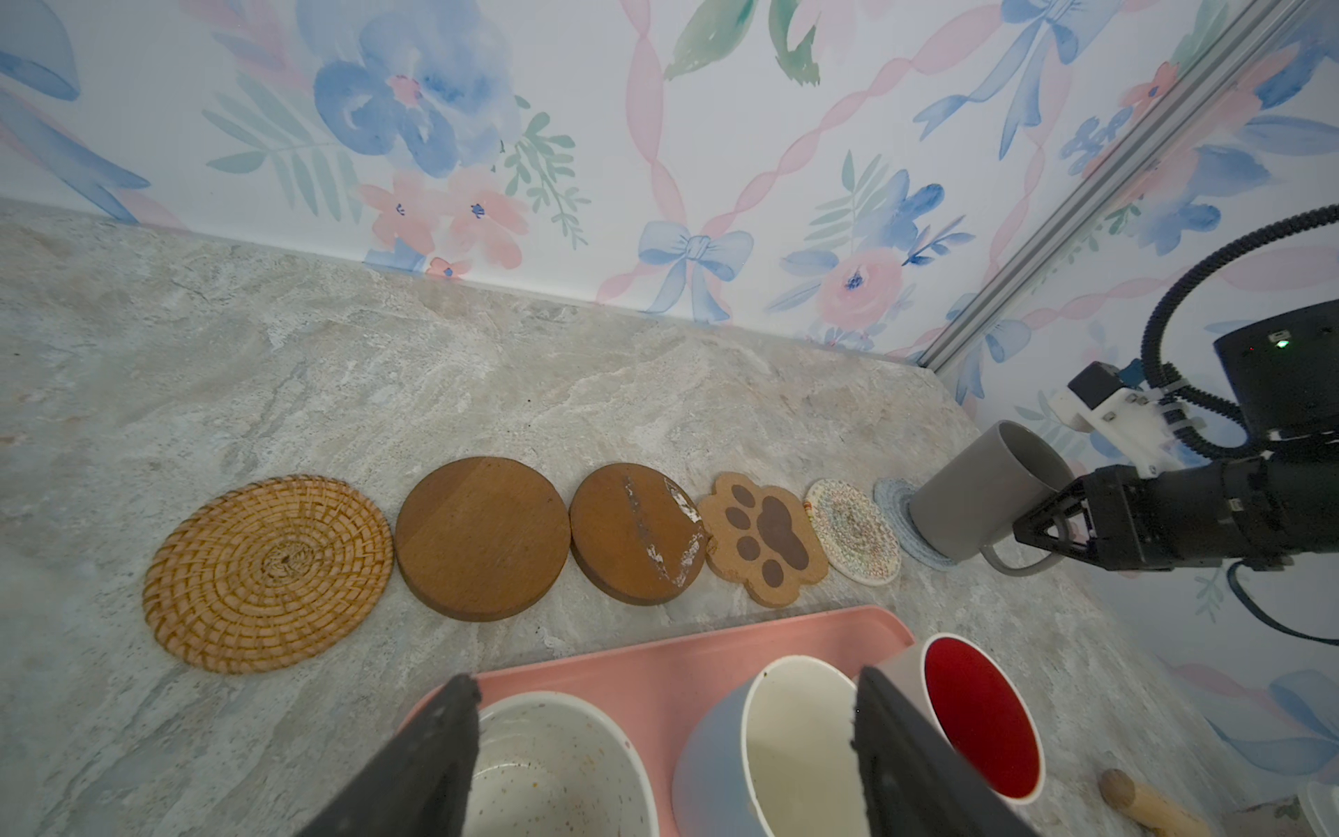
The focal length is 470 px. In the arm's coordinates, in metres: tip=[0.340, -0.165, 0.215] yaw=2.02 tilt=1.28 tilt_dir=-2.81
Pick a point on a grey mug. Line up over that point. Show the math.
Grey mug: at (971, 493)
Going straight down, the gripper lands at: (509, 832)
Error right in the image ≈ 0.356 m
Error up in the image ≈ 0.235 m
Image right, in the arm's axes = (cos(yaw), sin(yaw)) = (cos(2.02), sin(2.02)) = (-0.434, 0.901)
Image up, in the arm's axes = (-sin(yaw), cos(yaw)) = (-0.901, -0.434)
Move = error right × image right + error up × image up = 0.356 × (-0.434, 0.901) + 0.235 × (-0.901, -0.434) = (-0.366, 0.219) m
New position = tip + move = (0.340, -0.165) + (-0.366, 0.219) = (-0.026, 0.054) m
Distance to move = √((-0.366)² + 0.219²) = 0.427 m
Lined up already (within 0.02 m)? 0.427 ≥ 0.02, so no
